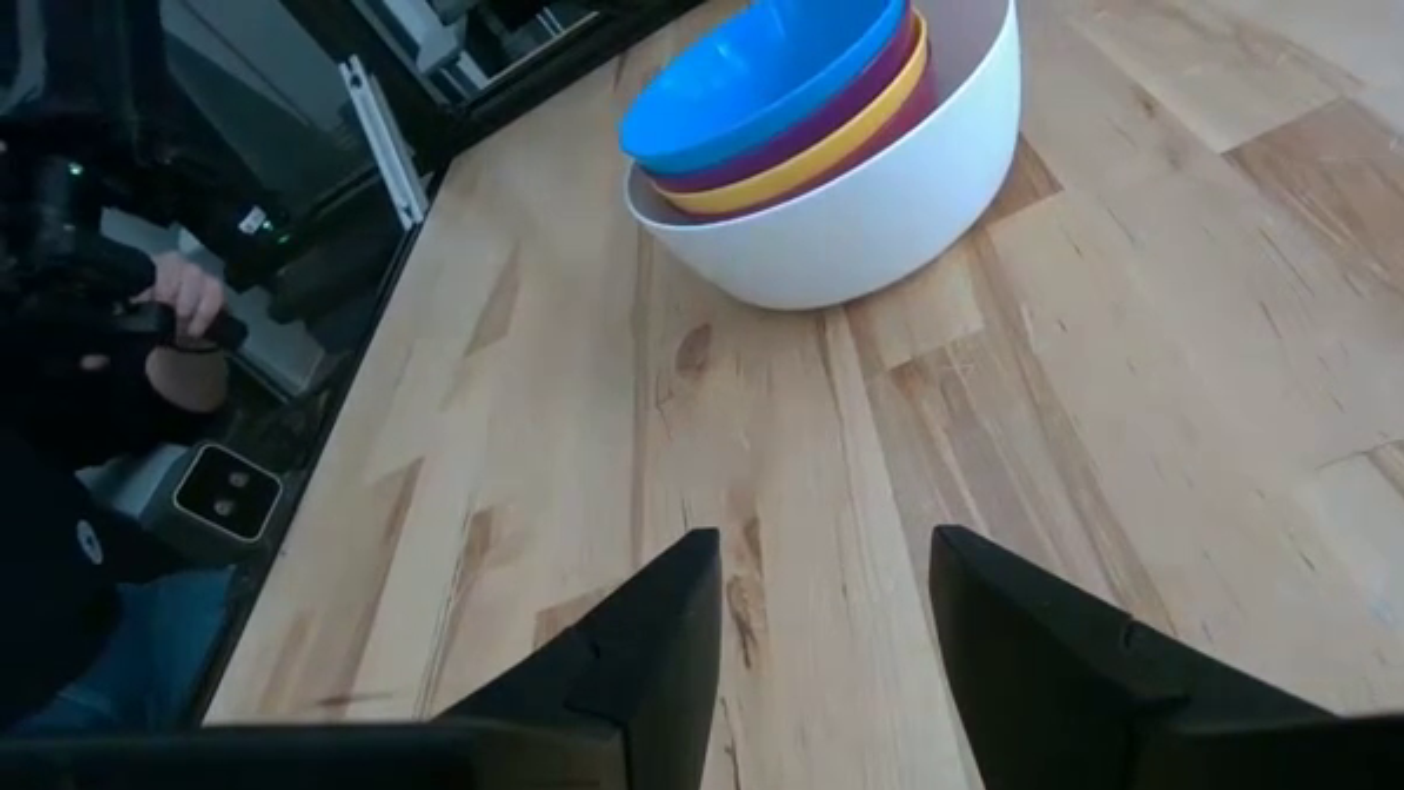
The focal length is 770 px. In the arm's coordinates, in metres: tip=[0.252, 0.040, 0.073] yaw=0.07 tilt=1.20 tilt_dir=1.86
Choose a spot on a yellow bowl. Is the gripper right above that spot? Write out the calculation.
Yellow bowl: pixel (720, 201)
Spot straight below the gripper: (1010, 771)
Error right in the image ≈ -0.039 m
Error up in the image ≈ 0.172 m
Image right, in the arm's axes = (cos(yaw), sin(yaw)) = (cos(0.07), sin(0.07)) = (0.998, 0.070)
Image up, in the arm's axes = (-sin(yaw), cos(yaw)) = (-0.070, 0.998)
Move = error right * image right + error up * image up = -0.039 * (0.998, 0.070) + 0.172 * (-0.070, 0.998) = (-0.051, 0.169) m
New position = tip + move = (0.252, 0.040) + (-0.051, 0.169) = (0.201, 0.209) m
Length of the move = sqrt((-0.051)^2 + 0.169^2) = 0.177 m
Lined up (within 0.02 m)? 0.177 >= 0.02, so no
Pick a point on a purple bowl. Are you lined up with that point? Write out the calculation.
Purple bowl: pixel (883, 69)
Spot straight below the gripper: (1010, 771)
Error right in the image ≈ 0.025 m (measured parallel to the ground, though from here the point appears left of the landing spot)
Error up in the image ≈ 0.182 m
Image right, in the arm's axes = (cos(yaw), sin(yaw)) = (cos(0.07), sin(0.07)) = (0.998, 0.070)
Image up, in the arm's axes = (-sin(yaw), cos(yaw)) = (-0.070, 0.998)
Move = error right * image right + error up * image up = 0.025 * (0.998, 0.070) + 0.182 * (-0.070, 0.998) = (0.012, 0.183) m
New position = tip + move = (0.252, 0.040) + (0.012, 0.183) = (0.264, 0.223) m
Length of the move = sqrt(0.012^2 + 0.183^2) = 0.183 m
Lined up (within 0.02 m)? 0.183 >= 0.02, so no
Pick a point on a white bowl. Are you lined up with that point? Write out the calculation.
White bowl: pixel (831, 245)
Spot straight below the gripper: (1010, 771)
Error right in the image ≈ -0.010 m
Error up in the image ≈ 0.149 m
Image right, in the arm's axes = (cos(yaw), sin(yaw)) = (cos(0.07), sin(0.07)) = (0.998, 0.070)
Image up, in the arm's axes = (-sin(yaw), cos(yaw)) = (-0.070, 0.998)
Move = error right * image right + error up * image up = -0.010 * (0.998, 0.070) + 0.149 * (-0.070, 0.998) = (-0.020, 0.148) m
New position = tip + move = (0.252, 0.040) + (-0.020, 0.148) = (0.232, 0.188) m
Length of the move = sqrt((-0.020)^2 + 0.148^2) = 0.149 m
Lined up (within 0.02 m)? 0.149 >= 0.02, so no
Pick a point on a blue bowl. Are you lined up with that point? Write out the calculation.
Blue bowl: pixel (789, 50)
Spot straight below the gripper: (1010, 771)
Error right in the image ≈ -0.010 m
Error up in the image ≈ 0.271 m
Image right, in the arm's axes = (cos(yaw), sin(yaw)) = (cos(0.07), sin(0.07)) = (0.998, 0.070)
Image up, in the arm's axes = (-sin(yaw), cos(yaw)) = (-0.070, 0.998)
Move = error right * image right + error up * image up = -0.010 * (0.998, 0.070) + 0.271 * (-0.070, 0.998) = (-0.029, 0.270) m
New position = tip + move = (0.252, 0.040) + (-0.029, 0.270) = (0.223, 0.310) m
Length of the move = sqrt((-0.029)^2 + 0.270^2) = 0.272 m
Lined up (within 0.02 m)? 0.272 >= 0.02, so no
